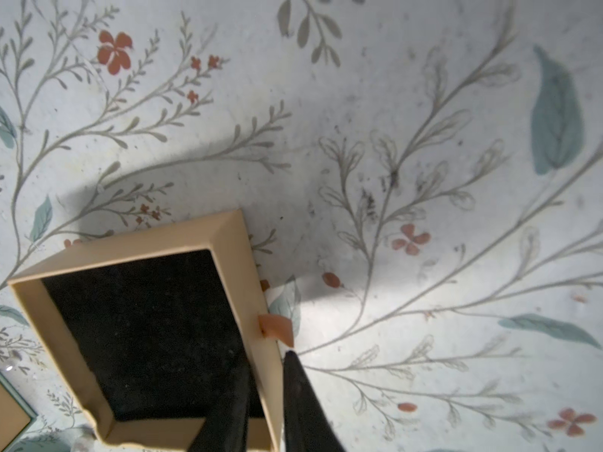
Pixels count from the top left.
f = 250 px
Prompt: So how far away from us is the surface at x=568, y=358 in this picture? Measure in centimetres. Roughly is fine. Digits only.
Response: 11

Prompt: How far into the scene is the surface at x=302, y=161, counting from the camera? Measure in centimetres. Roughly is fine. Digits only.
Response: 9

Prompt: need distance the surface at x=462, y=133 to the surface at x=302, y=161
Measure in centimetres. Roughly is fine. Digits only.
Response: 5

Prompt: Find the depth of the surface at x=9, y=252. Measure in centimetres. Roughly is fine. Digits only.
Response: 12

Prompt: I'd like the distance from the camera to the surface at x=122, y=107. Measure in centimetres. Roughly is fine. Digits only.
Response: 9

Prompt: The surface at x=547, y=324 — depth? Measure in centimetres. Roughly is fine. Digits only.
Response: 11

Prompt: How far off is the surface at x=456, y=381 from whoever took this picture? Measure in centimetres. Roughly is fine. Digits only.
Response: 12

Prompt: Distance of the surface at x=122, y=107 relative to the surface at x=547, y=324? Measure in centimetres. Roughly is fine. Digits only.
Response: 18

